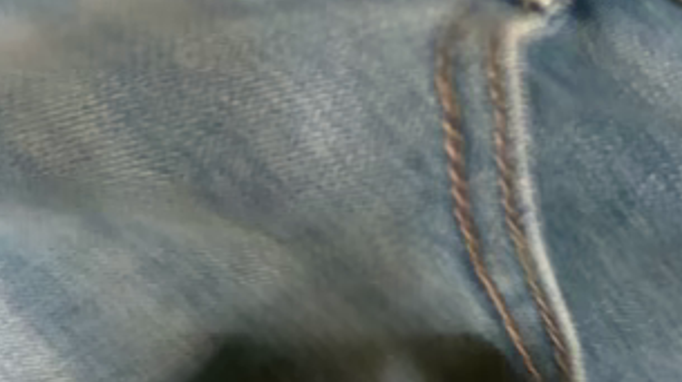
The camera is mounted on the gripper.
Q: From the camera, how far is pixel (271, 139)?
A: Around 0.096m.
Q: What depth does the camera see pixel (34, 139) at?
A: Around 0.103m.
Q: Find the depth of pixel (412, 139).
A: Around 0.095m.
Q: Give me the range from the camera to pixel (408, 175).
A: Around 0.095m.
Q: Give the depth of pixel (510, 309) relative to the camera.
A: Around 0.095m.
Q: i need the depth for pixel (595, 68)
A: Around 0.097m.
Q: Depth to pixel (153, 329), please.
A: Around 0.101m.
